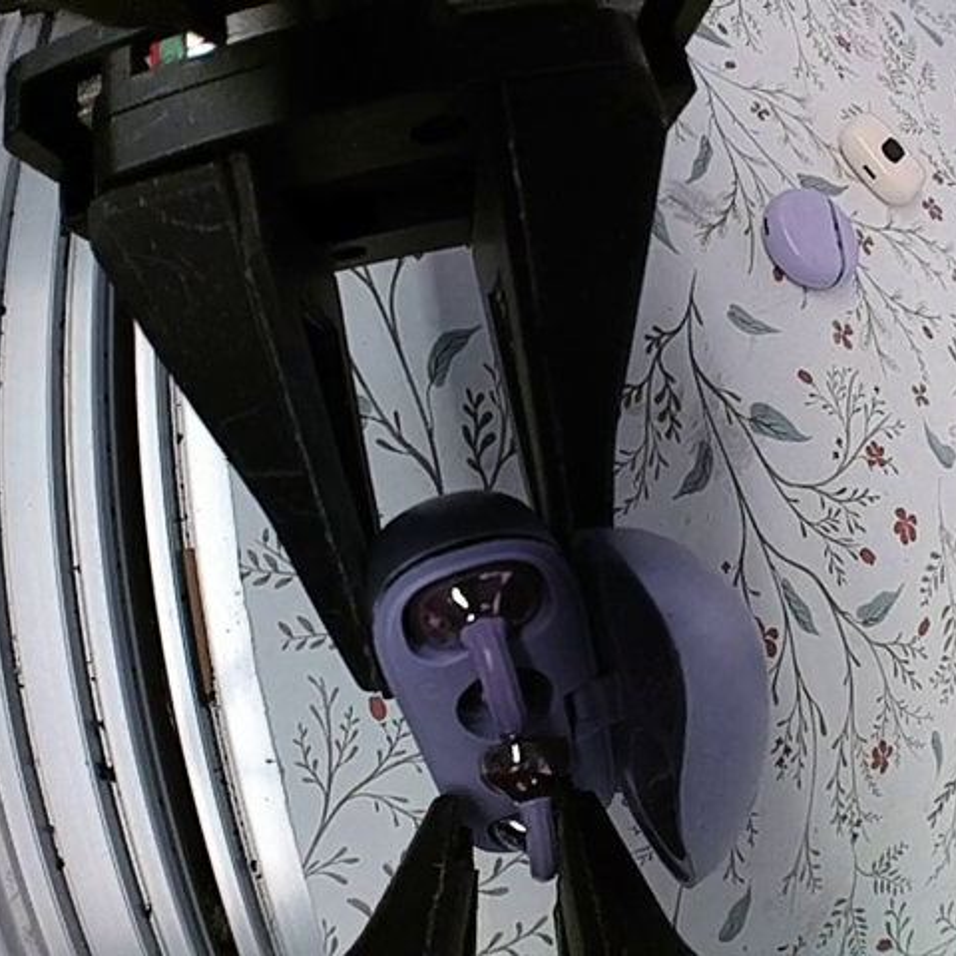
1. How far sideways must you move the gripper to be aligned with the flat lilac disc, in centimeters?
13.7 centimeters to the right
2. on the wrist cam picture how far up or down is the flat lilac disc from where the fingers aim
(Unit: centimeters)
6.9 centimeters up
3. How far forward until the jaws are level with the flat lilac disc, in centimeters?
22.4 centimeters
